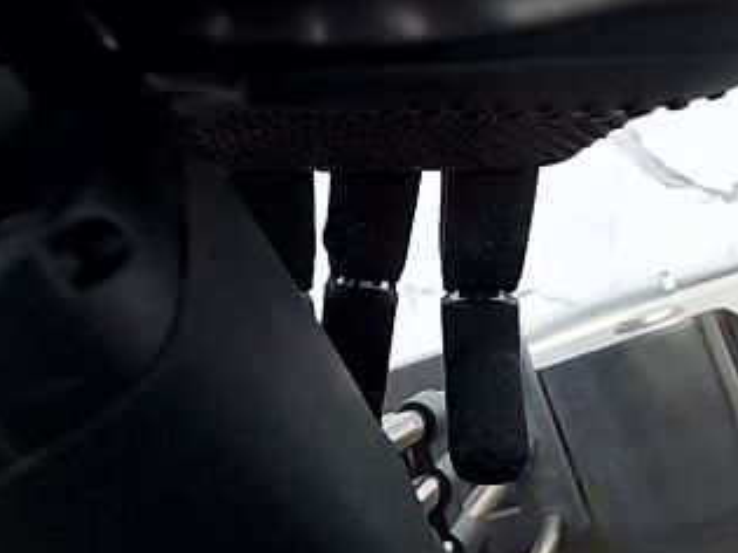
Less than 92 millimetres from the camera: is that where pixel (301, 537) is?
Yes.

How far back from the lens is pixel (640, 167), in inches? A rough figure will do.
17

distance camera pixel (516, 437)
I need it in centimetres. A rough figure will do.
16

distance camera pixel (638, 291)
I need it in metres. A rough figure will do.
0.43

